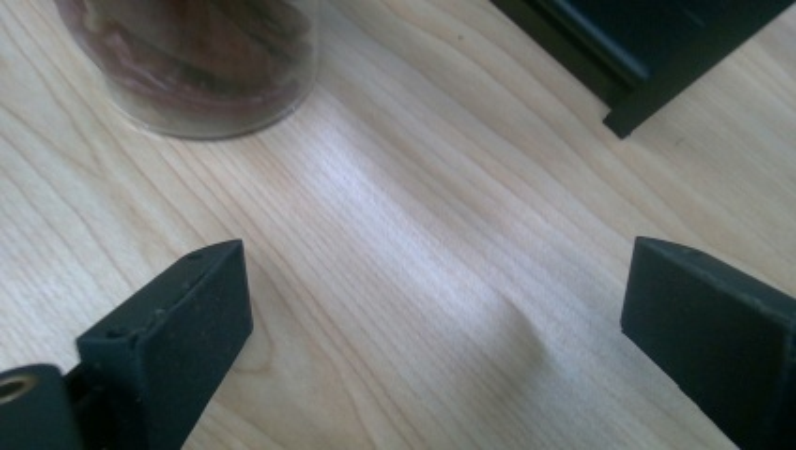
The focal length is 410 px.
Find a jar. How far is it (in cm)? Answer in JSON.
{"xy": [205, 62], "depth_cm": 9.5}
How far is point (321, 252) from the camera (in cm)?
10.9
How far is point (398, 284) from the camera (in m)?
0.110
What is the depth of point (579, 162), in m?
0.138
